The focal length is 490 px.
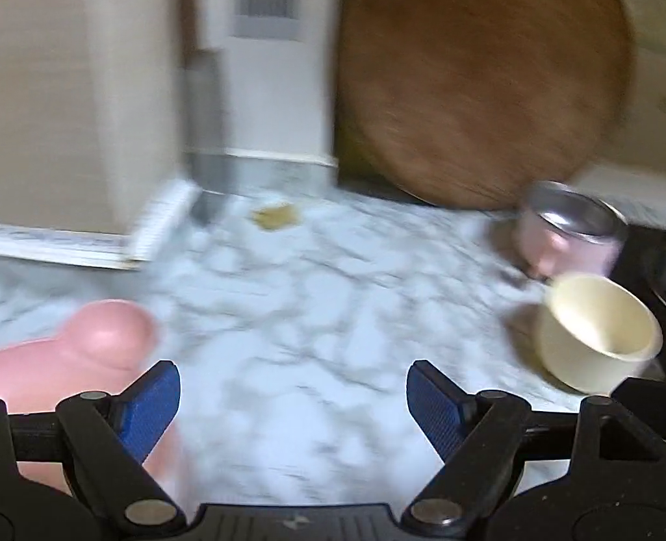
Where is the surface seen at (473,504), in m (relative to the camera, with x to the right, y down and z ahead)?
(0.021, 0.034, 0.064)

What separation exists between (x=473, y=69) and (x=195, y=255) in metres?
0.382

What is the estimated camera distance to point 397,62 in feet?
1.677

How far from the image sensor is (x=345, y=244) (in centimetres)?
55.2

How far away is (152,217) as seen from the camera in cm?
44.3

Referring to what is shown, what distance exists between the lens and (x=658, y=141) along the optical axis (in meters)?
0.675

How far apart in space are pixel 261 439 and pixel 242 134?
1.294 feet

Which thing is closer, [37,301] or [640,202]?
[37,301]

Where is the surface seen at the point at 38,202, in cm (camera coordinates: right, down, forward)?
(-26.5, -6.0, 37.8)

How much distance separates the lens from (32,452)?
7.9cm

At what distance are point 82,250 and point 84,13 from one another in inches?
8.23

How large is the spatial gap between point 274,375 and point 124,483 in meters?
0.325

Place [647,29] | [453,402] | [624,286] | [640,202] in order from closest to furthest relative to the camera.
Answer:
[453,402]
[624,286]
[647,29]
[640,202]

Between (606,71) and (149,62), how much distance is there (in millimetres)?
532

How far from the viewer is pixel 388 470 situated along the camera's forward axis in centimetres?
32.0

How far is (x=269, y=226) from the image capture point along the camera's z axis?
1.862 ft

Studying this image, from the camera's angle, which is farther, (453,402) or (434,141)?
(434,141)

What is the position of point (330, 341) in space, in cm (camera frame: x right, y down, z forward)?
(-0.2, 6.2, 42.2)

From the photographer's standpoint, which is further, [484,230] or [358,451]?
[484,230]

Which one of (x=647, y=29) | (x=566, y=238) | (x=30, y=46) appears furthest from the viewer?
(x=647, y=29)

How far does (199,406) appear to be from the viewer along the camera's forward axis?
35.0 cm

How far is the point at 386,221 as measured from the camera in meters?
0.601

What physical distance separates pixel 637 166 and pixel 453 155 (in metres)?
0.394
